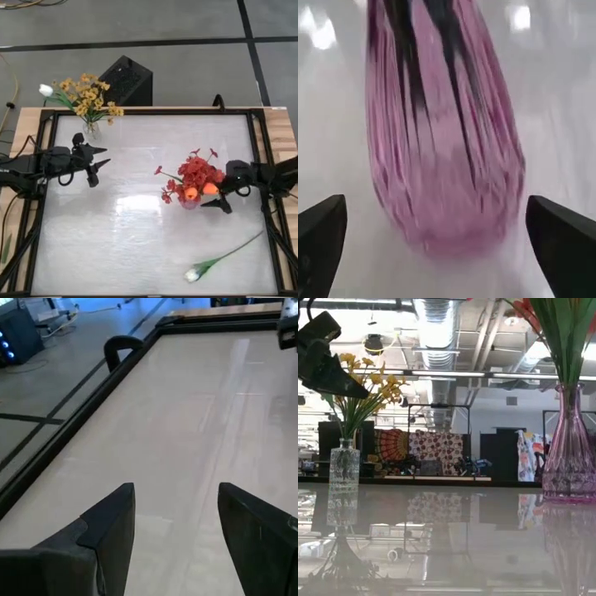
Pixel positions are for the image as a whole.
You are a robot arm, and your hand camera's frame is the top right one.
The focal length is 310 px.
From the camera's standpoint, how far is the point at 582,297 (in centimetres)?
8.0

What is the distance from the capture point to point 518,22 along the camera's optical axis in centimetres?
28.9

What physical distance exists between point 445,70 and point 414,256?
9.4 centimetres

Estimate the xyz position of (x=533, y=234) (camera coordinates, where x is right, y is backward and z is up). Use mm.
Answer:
(28, -104, -28)

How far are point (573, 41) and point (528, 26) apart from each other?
43mm

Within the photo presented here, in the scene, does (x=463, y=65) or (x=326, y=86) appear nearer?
(x=463, y=65)

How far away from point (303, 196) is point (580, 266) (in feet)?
0.54

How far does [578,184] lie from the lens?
0.564 feet

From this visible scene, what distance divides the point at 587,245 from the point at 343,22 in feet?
1.16

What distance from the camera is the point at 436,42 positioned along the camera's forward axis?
11.8 cm

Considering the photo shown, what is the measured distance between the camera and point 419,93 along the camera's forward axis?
117 mm

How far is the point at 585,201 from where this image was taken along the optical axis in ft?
0.54

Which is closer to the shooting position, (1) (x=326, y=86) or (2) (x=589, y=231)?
(2) (x=589, y=231)

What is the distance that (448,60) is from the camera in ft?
0.38

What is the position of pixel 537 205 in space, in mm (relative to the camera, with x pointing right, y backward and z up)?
(29, -101, -18)

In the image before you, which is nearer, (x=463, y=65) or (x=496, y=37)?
(x=463, y=65)

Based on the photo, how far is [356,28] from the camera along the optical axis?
0.33m

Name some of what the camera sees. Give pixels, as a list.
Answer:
- pink glass vase (444, 128)
